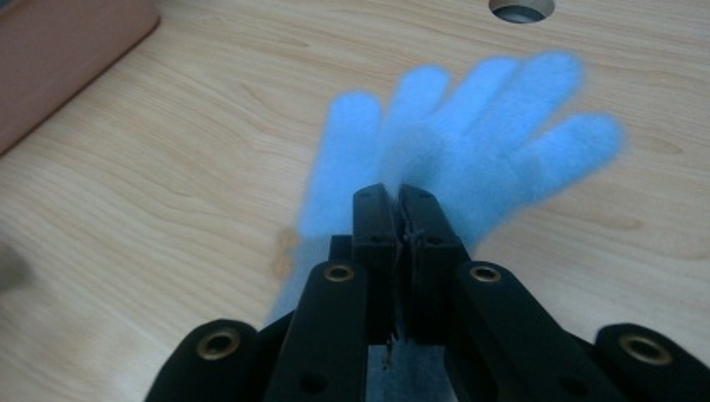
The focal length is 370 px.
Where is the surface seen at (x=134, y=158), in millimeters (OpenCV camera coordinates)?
(-155, -30, 256)

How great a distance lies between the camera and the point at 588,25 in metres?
0.268

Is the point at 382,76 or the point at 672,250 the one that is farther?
the point at 382,76

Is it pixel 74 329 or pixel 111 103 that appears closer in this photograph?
pixel 74 329

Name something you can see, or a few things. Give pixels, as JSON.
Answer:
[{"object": "light blue glove", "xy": [468, 126]}]

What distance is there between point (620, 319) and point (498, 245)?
0.062m

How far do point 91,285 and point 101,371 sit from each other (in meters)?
0.051

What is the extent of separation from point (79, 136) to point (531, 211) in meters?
0.319

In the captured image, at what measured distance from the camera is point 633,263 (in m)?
0.179

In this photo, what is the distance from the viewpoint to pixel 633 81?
0.778 feet

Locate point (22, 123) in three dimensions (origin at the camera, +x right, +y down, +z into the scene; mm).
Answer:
(-250, -58, 273)

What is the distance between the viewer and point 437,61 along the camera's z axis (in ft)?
0.880

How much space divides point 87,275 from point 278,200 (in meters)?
0.120

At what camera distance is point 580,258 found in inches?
7.23

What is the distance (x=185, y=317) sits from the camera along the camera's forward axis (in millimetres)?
194

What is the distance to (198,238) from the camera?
0.710ft

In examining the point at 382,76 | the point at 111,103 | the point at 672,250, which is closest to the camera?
the point at 672,250

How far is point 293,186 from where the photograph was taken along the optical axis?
227 millimetres
